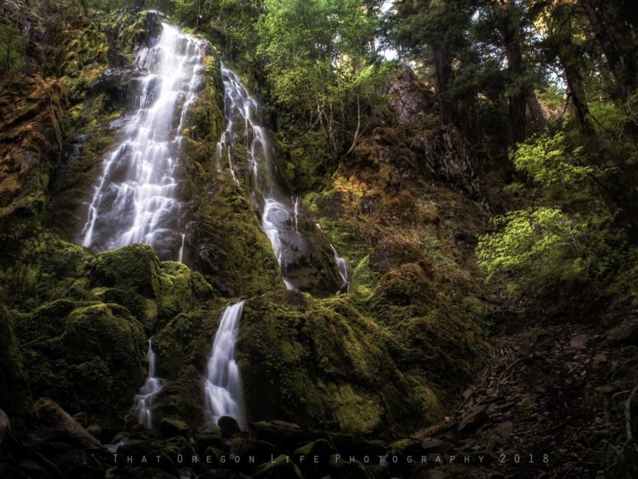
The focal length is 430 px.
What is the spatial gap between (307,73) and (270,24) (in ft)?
8.97

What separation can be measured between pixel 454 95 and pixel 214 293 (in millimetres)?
15131

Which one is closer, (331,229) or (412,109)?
(331,229)

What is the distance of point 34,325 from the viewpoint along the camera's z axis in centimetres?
808

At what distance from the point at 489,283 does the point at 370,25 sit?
1294cm

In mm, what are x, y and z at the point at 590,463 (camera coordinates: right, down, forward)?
(2971, 2451, 4676)

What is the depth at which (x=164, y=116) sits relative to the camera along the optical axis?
1769 cm

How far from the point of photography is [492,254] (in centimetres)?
973

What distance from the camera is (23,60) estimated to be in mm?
19114

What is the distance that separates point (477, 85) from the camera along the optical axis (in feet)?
63.0

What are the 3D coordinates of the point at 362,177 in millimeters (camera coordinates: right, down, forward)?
(1932, -2769, 19268)

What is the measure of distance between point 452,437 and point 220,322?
4.93m

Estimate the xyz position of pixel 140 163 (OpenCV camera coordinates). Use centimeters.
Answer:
(-626, -265, 1542)

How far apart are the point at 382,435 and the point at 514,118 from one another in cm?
1808

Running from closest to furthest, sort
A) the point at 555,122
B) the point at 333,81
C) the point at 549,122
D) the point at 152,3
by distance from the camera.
the point at 555,122
the point at 549,122
the point at 333,81
the point at 152,3

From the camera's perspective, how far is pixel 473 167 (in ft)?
69.1

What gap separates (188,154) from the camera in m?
16.0

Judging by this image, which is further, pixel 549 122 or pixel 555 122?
pixel 549 122

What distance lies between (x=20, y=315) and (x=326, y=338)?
18.6ft

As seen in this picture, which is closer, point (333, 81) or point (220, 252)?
point (220, 252)

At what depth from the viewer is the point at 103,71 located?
1946 centimetres

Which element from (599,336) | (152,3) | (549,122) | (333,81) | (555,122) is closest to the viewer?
(599,336)

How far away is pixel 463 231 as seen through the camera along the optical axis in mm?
17427
